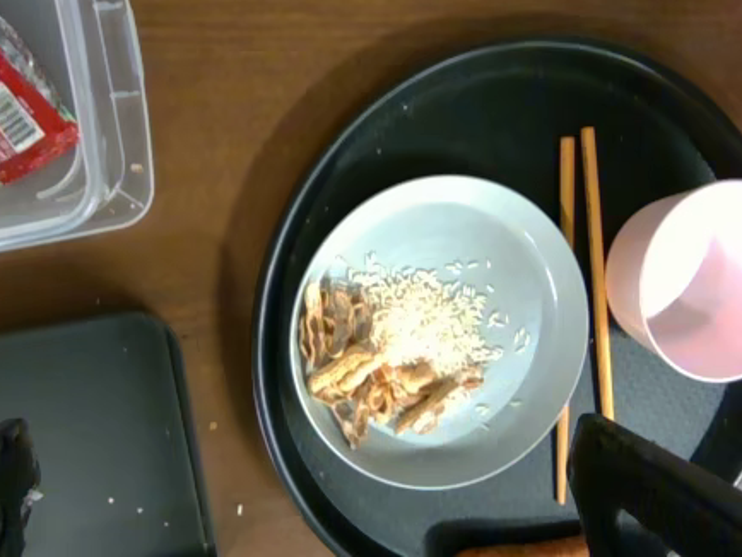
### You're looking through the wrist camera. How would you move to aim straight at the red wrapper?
Left 144 mm, up 5 mm

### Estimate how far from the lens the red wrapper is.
272 mm

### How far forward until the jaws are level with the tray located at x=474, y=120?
269 mm

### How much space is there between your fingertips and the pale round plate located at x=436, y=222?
258 mm

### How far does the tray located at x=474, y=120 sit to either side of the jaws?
Right 101 mm

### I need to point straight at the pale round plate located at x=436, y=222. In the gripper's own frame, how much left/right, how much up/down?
Right 77 mm, down 61 mm

